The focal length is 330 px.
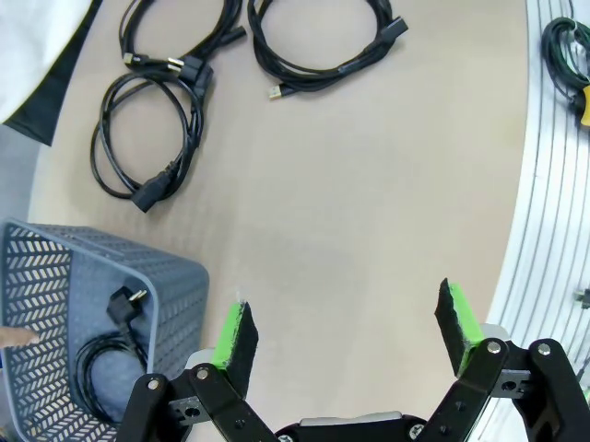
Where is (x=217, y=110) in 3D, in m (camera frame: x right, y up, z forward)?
(-0.087, 0.127, 0.347)

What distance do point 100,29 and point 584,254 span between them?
2.457 ft

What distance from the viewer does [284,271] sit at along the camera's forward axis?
0.34 m

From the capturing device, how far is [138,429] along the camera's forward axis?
0.07 m

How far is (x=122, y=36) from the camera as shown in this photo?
1.173 ft

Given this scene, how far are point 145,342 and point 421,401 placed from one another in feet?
1.09

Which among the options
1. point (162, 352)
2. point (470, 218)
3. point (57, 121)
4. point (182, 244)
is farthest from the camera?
point (57, 121)

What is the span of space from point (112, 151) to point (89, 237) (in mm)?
118

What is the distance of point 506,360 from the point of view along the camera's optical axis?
0.08 meters

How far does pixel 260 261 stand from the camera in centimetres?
34.5

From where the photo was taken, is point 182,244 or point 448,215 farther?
point 182,244

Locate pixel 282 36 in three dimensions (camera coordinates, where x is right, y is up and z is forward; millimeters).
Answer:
(-15, 214, 336)

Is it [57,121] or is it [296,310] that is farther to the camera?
[57,121]

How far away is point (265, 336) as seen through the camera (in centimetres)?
34.5

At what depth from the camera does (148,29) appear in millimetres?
358

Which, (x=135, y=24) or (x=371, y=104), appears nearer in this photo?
(x=371, y=104)

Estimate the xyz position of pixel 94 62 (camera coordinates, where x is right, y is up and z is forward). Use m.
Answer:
(-0.284, 0.232, 0.371)

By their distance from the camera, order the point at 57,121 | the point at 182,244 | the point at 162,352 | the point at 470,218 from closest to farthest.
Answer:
the point at 162,352 → the point at 470,218 → the point at 182,244 → the point at 57,121

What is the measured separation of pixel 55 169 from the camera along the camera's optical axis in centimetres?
38.3

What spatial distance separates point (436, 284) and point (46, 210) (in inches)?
20.28

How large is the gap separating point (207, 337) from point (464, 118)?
1.214ft

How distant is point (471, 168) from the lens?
31.4cm

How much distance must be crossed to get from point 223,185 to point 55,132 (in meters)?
0.29
